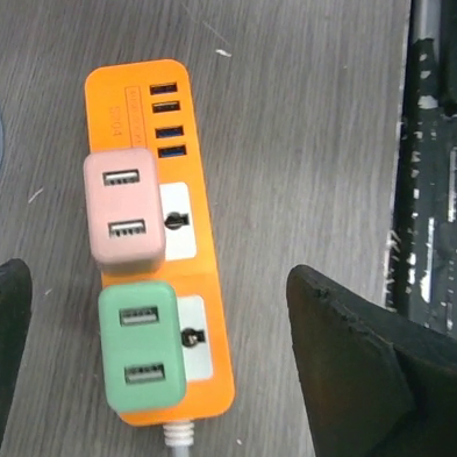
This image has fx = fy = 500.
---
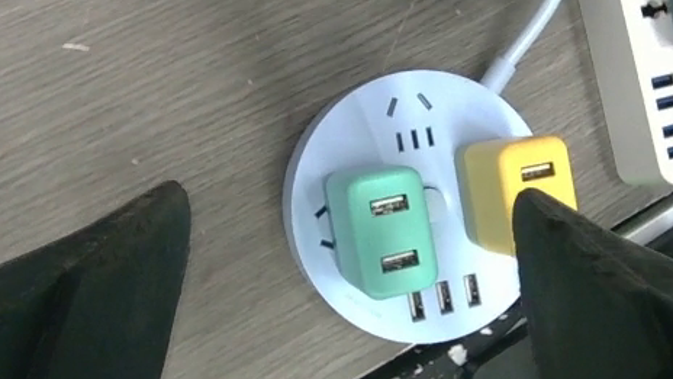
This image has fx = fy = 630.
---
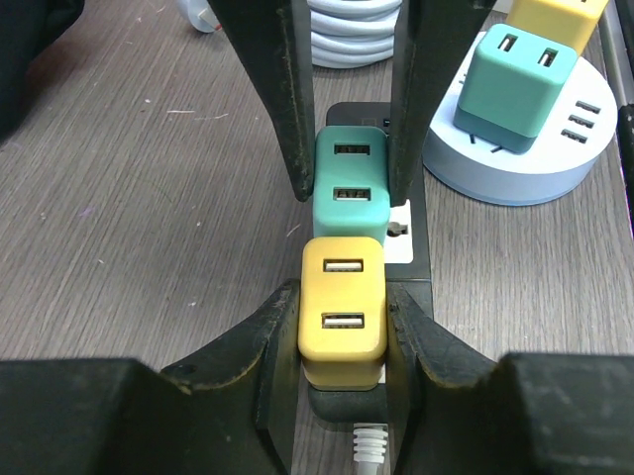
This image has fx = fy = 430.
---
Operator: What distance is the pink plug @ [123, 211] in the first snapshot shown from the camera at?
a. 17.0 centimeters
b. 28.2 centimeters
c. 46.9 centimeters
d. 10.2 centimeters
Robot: a
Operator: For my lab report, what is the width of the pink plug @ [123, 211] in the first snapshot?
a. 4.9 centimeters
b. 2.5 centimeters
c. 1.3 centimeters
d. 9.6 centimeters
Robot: b
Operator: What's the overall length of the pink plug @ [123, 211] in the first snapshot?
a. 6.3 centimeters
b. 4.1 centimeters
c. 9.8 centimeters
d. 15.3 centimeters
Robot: b
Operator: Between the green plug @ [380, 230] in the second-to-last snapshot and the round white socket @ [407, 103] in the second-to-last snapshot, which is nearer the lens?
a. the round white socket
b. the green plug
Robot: b
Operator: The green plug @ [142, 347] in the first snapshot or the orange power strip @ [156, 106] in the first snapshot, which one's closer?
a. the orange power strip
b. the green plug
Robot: b
